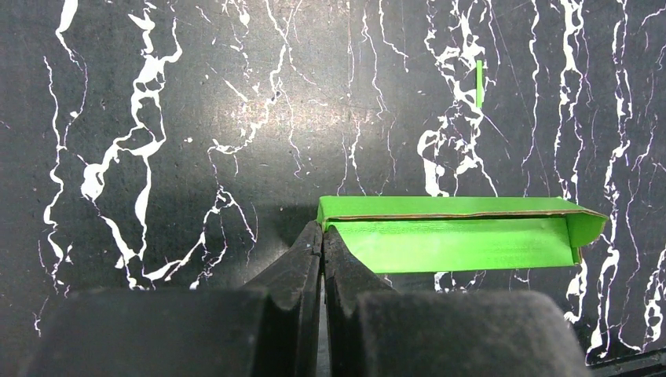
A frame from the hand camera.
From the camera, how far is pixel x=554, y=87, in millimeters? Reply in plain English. Relative to the camera, pixel x=554, y=87 sits at a depth of 276 mm.
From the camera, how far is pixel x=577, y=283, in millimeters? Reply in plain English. Relative to the camera, pixel x=577, y=283 sits at a depth of 302 mm.
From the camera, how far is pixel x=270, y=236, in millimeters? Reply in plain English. Relative to the camera, pixel x=270, y=236 sits at a depth of 222 mm.
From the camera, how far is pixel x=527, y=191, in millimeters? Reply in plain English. Relative to the camera, pixel x=527, y=191 sits at a depth of 277 mm.
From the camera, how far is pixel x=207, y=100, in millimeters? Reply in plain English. Relative to the camera, pixel x=207, y=100 sits at a depth of 204 mm.
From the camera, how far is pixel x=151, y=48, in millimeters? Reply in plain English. Relative to the camera, pixel x=151, y=48 sits at a depth of 194 mm.
